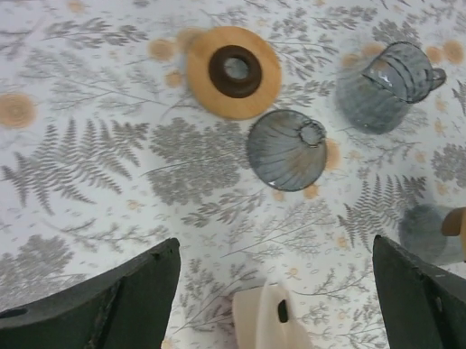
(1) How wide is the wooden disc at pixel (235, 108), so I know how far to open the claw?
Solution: Side to side, the width of the wooden disc at pixel (235, 108) is about 11.9 cm.
